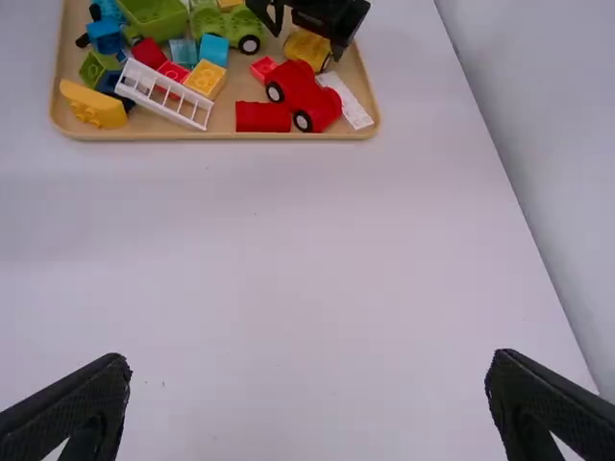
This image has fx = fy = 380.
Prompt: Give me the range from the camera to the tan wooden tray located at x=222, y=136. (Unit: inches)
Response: It's about 16.8 inches away.

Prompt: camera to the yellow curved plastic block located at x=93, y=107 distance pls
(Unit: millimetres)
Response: 376 millimetres or so.

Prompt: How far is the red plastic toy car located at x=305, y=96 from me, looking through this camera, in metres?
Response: The camera is 0.448 metres from the red plastic toy car located at x=305, y=96.

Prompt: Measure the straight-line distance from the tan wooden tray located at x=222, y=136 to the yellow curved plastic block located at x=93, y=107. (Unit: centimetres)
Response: Around 13.0 centimetres, point to point.

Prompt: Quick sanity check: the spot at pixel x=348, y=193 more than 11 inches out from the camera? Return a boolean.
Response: True

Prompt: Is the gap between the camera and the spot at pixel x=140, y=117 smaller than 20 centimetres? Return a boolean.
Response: False

